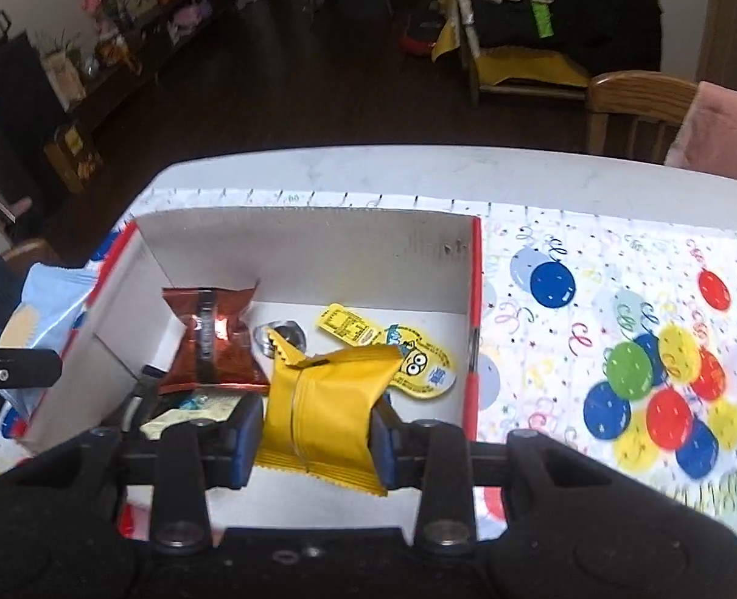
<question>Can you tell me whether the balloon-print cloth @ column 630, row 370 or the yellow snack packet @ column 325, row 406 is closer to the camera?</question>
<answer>the yellow snack packet</answer>
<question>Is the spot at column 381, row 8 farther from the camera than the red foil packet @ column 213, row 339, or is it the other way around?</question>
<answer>the spot at column 381, row 8</answer>
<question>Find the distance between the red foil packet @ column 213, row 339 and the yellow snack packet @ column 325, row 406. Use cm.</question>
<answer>21.8 cm</answer>
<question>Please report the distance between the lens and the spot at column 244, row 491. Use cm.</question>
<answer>29.9 cm</answer>
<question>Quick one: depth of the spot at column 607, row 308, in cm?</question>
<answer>35.7 cm</answer>
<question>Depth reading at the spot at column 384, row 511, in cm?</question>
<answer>28.3 cm</answer>
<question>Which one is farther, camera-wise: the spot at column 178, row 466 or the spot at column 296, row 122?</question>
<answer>the spot at column 296, row 122</answer>
